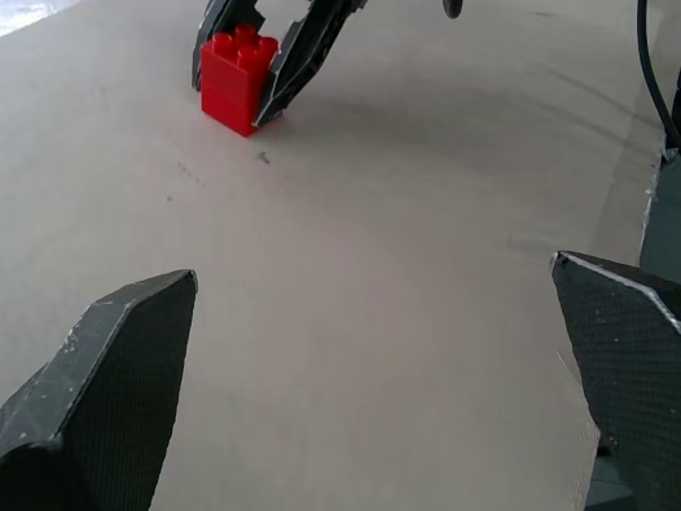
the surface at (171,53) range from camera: 10 in
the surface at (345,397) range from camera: 6 in
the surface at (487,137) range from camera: 10 in
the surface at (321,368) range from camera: 7 in
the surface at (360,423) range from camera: 6 in
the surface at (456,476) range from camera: 6 in
